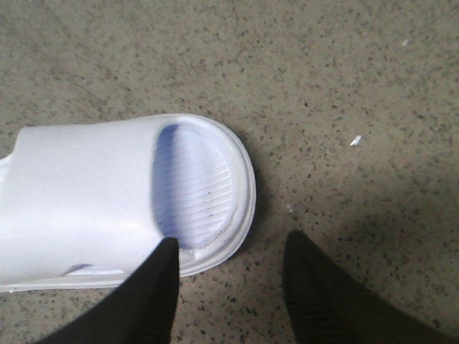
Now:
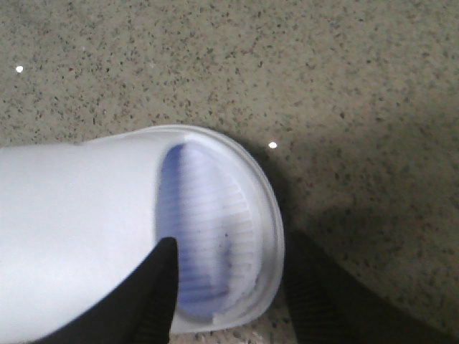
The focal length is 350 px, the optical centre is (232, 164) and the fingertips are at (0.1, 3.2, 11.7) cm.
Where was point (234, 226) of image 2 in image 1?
[215, 185]
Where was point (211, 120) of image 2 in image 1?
[201, 112]
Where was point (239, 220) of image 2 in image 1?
[220, 179]
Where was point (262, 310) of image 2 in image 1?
[236, 247]
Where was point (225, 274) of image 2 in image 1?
[207, 220]
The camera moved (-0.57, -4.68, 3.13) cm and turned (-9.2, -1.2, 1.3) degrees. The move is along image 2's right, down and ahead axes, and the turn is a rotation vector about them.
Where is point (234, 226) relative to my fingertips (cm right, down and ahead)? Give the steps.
Match in image 1: (215, 185)
Lens distortion: small
Without the rotation = (215, 185) rotated by (9.2, 1.2, -1.3) degrees = (222, 129)
Parallax in y = 129 - 226 = -97 px
Pixels from centre = 129 - 164 = -35 px
Depth = (focal length * move down - pixels from centre * move ahead) / parallax = (350 * (-4.68) - (-35) * 3.13) / (-97) = (-1638 - (-109.55)) / (-97) = -1528.45 / (-97) = 15.8 cm
Right of the camera = (x - centre x) * depth / focal length = (234 - 232) * 15.8 / 350 = 0.1 cm
Down from the camera = (y - centre y) * depth / focal length = (226 - 164) * 15.8 / 350 = 2.8 cm
Offset = (right, down, depth) - fingertips = (0.1, 2.8, 15.8) - (0.1, 3.2, 11.7) = (0.0, -0.4, 4.1) cm
Is that point where the fingertips would close? no
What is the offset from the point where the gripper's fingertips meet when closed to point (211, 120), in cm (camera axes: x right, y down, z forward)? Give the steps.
Match in image 1: (201, 112)
Lens distortion: small
Without the rotation = (201, 112) rotated by (9.2, 1.2, -1.3) degrees = (205, 53)
Parallax in y = 53 - 120 = -67 px
Pixels from centre = 53 - 164 = -111 px
Depth = (focal length * move down - pixels from centre * move ahead) / parallax = (350 * (-4.68) - (-111) * 3.13) / (-67) = (-1638 - (-347.43)) / (-67) = -1290.57 / (-67) = 19.3 cm
Right of the camera = (x - centre x) * depth / focal length = (211 - 232) * 19.3 / 350 = -1.2 cm
Down from the camera = (y - centre y) * depth / focal length = (120 - 164) * 19.3 / 350 = -2.4 cm
Offset = (right, down, depth) - fingertips = (-1.2, -2.4, 19.3) - (0.1, 3.2, 11.7) = (-1.3, -5.6, 7.6) cm
Is that point where the fingertips would close? no
